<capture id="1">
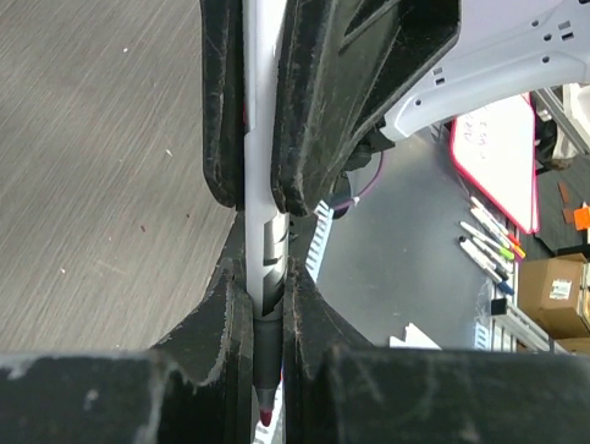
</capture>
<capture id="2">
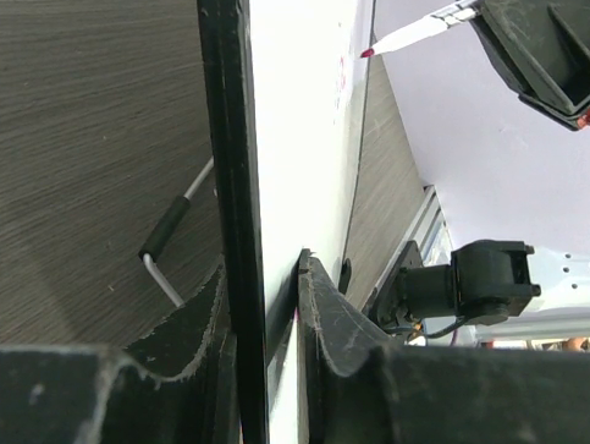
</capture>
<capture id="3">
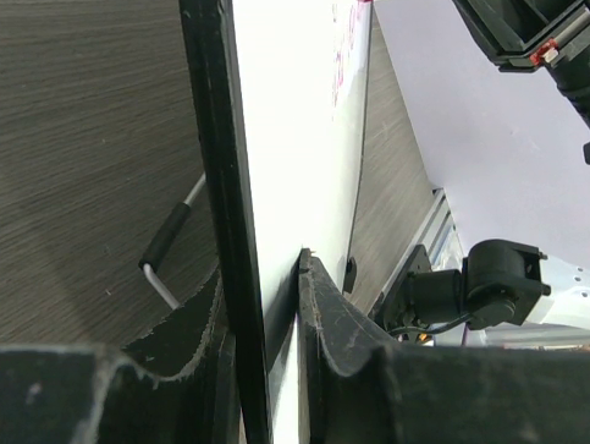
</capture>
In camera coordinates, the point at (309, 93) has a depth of 5.4 inches.
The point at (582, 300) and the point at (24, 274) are 20.1 inches apart.
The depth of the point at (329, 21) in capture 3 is 6.4 inches.
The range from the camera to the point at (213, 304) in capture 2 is 4.2 inches.
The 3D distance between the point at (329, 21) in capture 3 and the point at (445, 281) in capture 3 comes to 17.9 inches.
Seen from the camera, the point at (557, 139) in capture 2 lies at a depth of 29.5 inches.
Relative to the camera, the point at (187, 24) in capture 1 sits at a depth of 21.4 inches.
